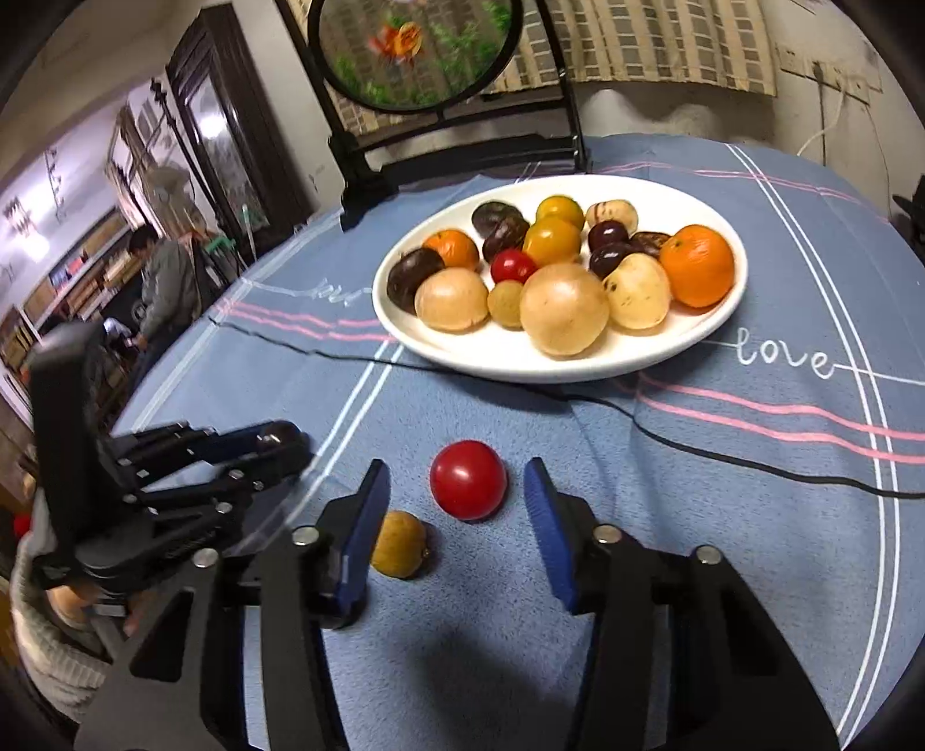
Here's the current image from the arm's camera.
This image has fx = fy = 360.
1. If detections are sorted by top-left-origin y in descending order, which comes first, the red tomato at (469,480) or the person at (168,283)?
The red tomato.
2. From the camera's view, does putting your hand on the right side of the red tomato at (469,480) and pushing move the red tomato at (469,480) toward the person at (168,283)?
Yes.
3. Turned a quarter turn counterclockwise, would the small tan fruit at (399,543) sit above the person at (168,283) in the picture?
Yes.
4. After a quarter turn clockwise of the image, which of the red tomato at (469,480) or the person at (168,283) lies closer to the right edge?
The person.
